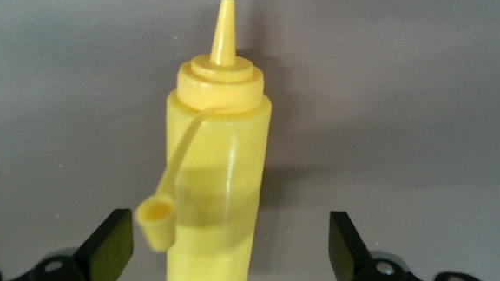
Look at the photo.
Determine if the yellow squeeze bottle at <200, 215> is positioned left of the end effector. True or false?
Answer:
true
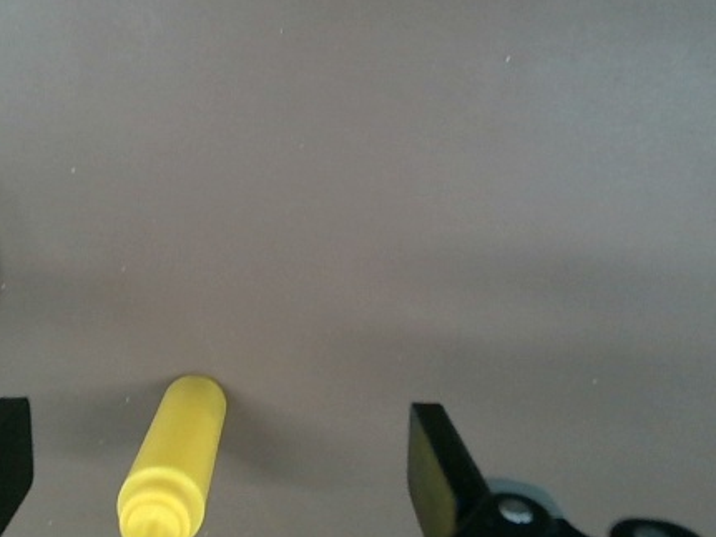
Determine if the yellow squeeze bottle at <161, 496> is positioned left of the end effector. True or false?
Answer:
true
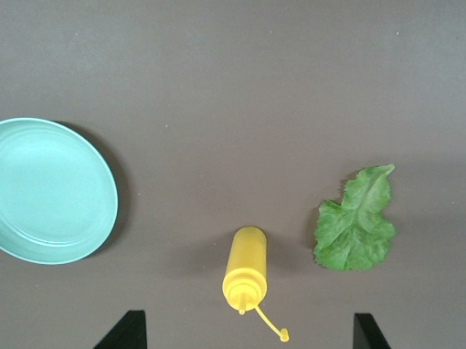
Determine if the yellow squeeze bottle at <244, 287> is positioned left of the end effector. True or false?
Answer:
true
